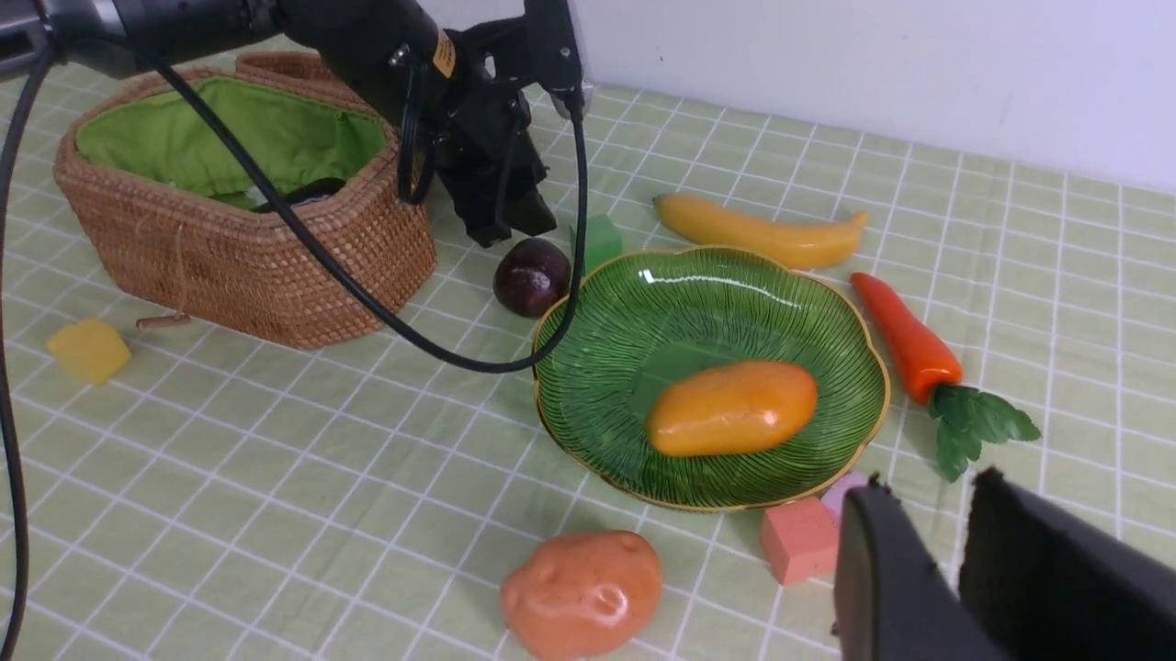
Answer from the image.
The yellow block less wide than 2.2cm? no
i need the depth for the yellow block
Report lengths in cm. 62.5cm
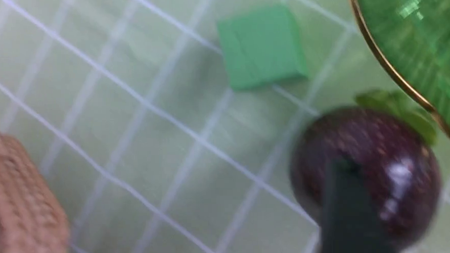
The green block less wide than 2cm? no
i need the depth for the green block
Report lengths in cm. 22.2cm
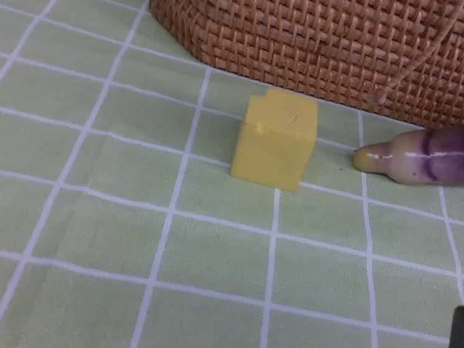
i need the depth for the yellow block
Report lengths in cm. 25.9cm
